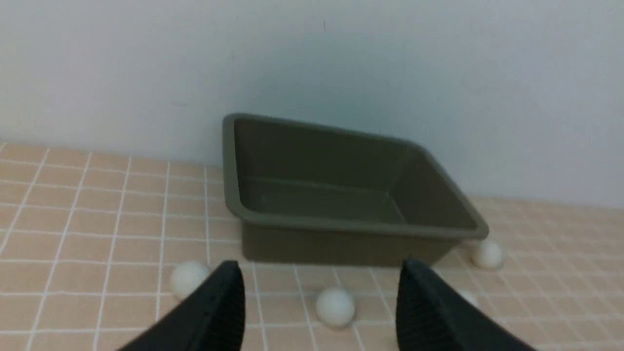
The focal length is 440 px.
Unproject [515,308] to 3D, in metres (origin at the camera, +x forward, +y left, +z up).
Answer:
(0.560, -0.255, -0.162)

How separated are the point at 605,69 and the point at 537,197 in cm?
24.2

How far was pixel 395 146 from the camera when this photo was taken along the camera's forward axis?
2.072ft

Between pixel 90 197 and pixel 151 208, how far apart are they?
0.068 m

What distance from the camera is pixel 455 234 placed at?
0.490 meters

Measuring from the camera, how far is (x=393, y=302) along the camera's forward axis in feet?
1.659

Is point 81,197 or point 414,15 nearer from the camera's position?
point 81,197

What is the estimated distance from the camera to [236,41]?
520 mm

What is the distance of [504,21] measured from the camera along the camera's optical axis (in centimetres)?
56.9

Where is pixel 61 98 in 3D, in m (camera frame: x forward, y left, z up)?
(0.523, 0.298, 0.097)

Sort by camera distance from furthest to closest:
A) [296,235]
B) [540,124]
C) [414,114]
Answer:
[540,124], [414,114], [296,235]

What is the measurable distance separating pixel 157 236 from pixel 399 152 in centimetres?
34.9

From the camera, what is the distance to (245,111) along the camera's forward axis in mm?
577

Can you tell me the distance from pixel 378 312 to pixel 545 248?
0.374 m

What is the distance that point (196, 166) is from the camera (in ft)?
2.017

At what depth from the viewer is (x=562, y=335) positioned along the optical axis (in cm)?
54.2

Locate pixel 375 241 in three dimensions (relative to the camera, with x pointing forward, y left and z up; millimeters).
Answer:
(484, -67, -66)

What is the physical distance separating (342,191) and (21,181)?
0.406 meters

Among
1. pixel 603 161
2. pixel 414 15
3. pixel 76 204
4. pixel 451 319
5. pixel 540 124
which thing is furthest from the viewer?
pixel 603 161

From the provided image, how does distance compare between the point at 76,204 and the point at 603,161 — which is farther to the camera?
the point at 603,161

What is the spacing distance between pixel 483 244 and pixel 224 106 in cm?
39.0

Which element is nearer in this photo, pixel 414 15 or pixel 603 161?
pixel 414 15

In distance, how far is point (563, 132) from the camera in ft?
2.315
